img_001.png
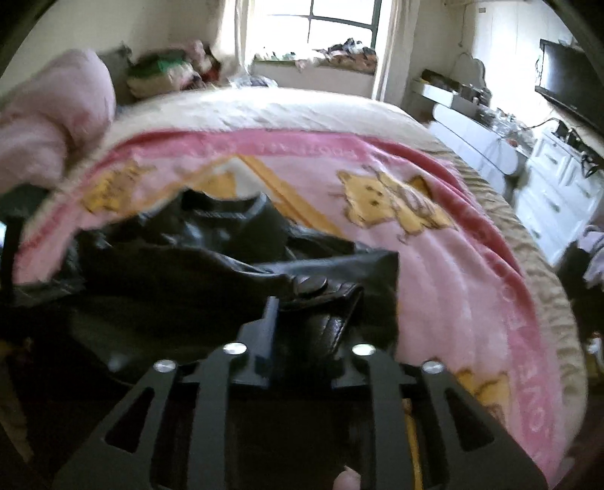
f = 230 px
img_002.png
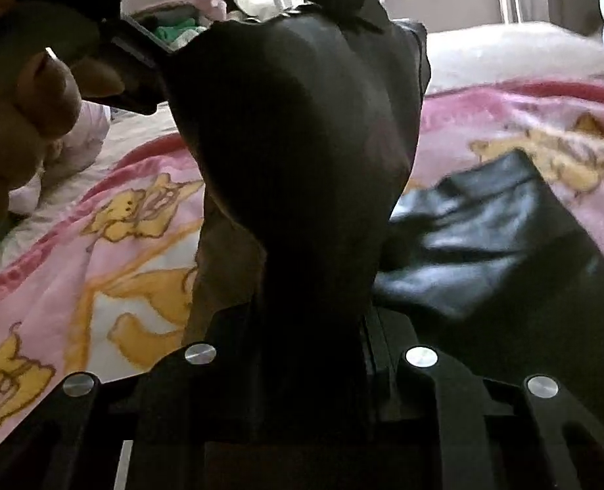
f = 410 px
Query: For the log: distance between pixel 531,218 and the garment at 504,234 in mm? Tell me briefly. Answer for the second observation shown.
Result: Looks like 24mm.
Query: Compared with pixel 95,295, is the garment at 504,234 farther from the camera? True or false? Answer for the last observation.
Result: false
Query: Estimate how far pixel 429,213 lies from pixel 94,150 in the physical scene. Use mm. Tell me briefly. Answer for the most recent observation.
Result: Approximately 965mm.
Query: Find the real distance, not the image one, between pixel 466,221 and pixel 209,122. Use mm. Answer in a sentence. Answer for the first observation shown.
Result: That's roughly 803mm.
